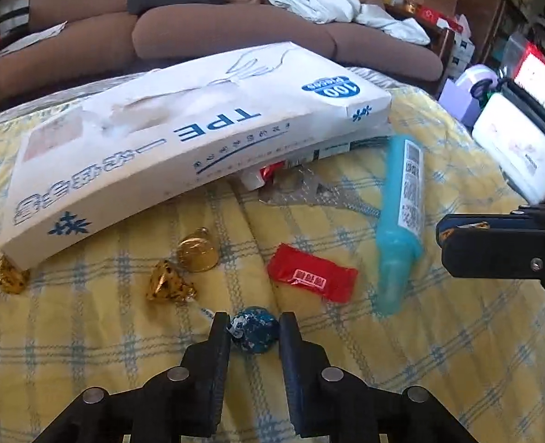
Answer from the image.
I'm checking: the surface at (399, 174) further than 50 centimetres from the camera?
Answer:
nope
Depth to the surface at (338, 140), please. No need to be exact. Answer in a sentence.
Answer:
The camera is 20 centimetres from the surface at (338, 140).
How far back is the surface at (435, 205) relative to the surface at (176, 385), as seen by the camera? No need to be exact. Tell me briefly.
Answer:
About 15 centimetres further away.
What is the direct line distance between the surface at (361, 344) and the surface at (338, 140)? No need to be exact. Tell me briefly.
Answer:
About 14 centimetres apart.
